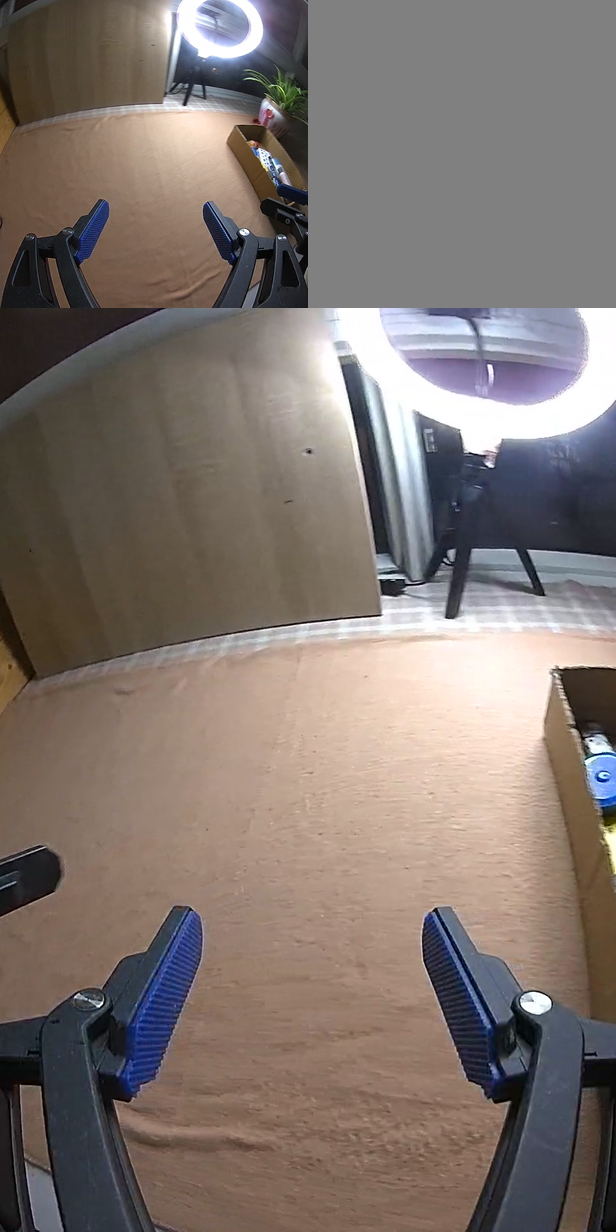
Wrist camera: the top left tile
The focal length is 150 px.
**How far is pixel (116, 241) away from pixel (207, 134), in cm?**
35.7

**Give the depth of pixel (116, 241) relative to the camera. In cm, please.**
20.0

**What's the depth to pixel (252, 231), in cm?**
22.0

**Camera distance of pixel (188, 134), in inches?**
15.5

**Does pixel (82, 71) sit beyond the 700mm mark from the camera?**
No

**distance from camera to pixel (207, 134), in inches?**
15.9

